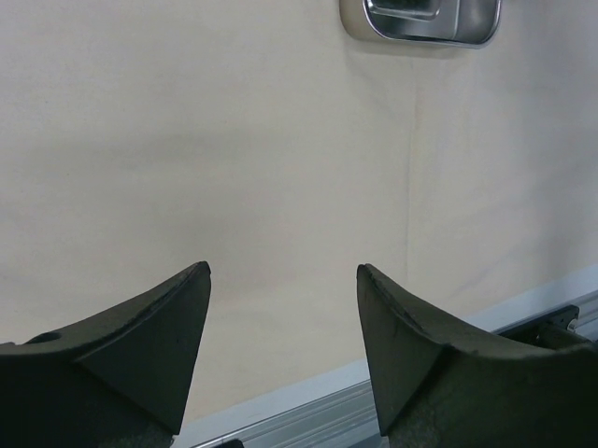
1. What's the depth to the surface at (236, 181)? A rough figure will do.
0.31 m.
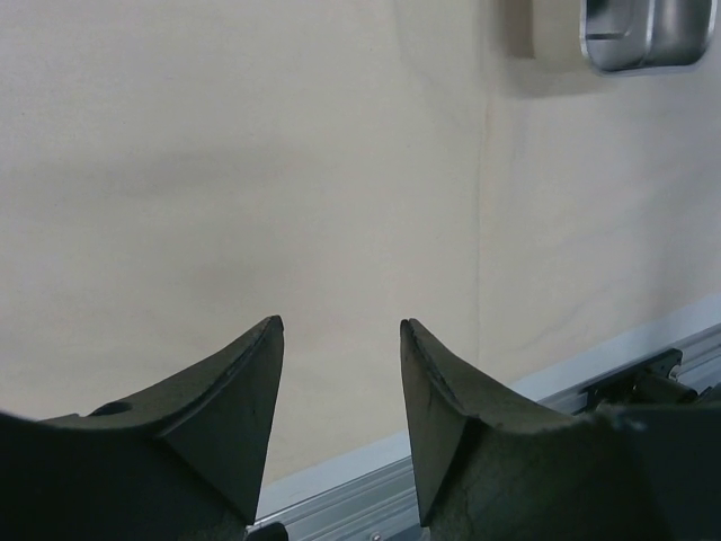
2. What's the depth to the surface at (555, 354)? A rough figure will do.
0.51 m.
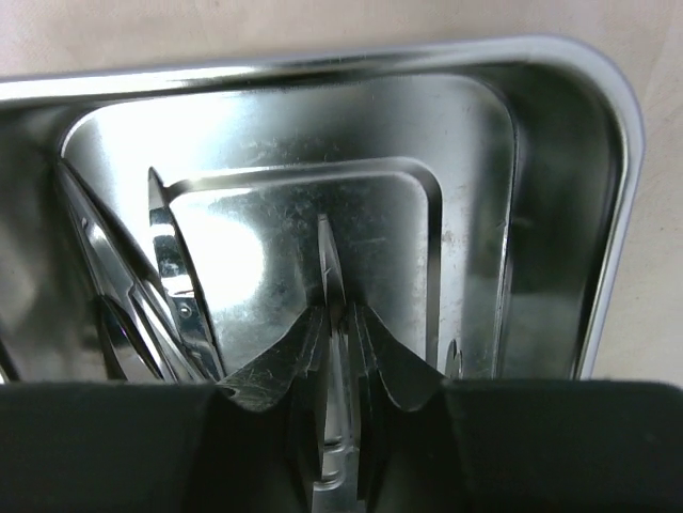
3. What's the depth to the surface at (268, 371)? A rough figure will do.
0.08 m.
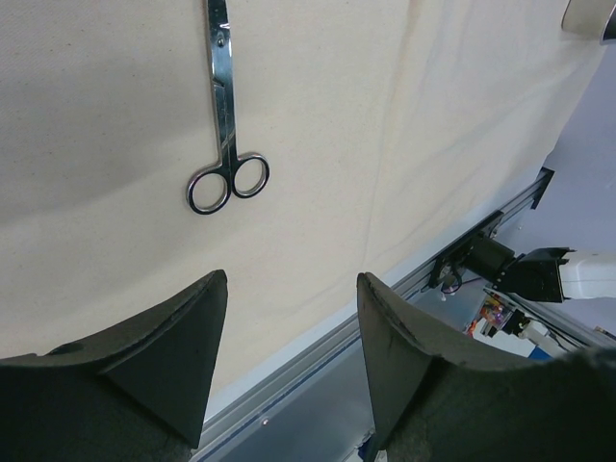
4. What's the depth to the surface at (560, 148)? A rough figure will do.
0.73 m.
